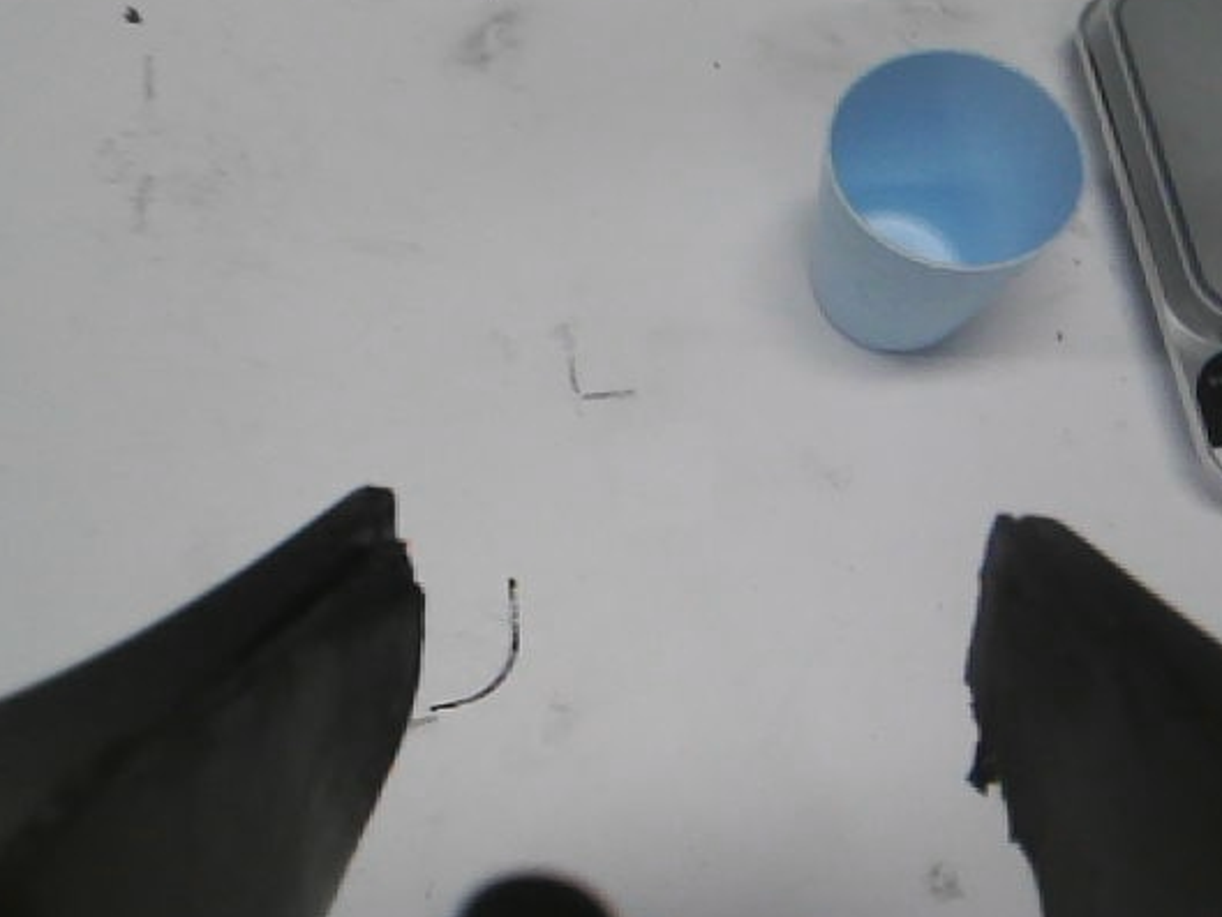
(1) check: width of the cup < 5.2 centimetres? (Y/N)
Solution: N
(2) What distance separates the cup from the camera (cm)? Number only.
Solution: 37.2
